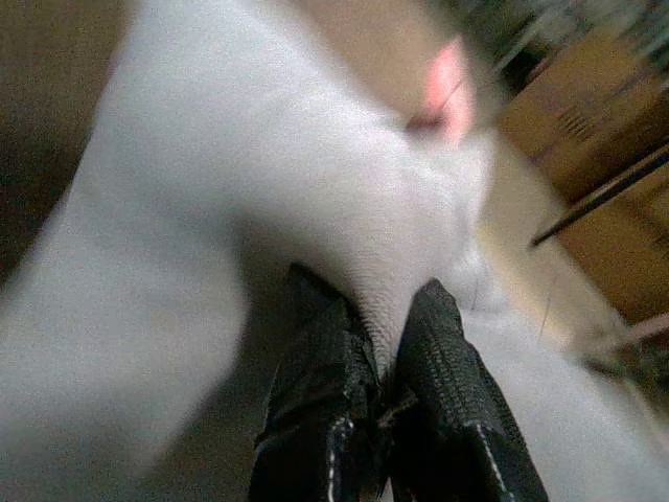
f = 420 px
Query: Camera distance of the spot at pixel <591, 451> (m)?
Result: Roughly 0.102 m.
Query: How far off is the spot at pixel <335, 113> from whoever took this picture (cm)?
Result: 9.5 cm from the camera.
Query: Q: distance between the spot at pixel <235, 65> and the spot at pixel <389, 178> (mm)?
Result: Roughly 61 mm in a straight line.
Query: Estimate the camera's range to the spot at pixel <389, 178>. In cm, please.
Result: It's about 8.0 cm away.
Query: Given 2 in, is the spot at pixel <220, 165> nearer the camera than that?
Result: No.
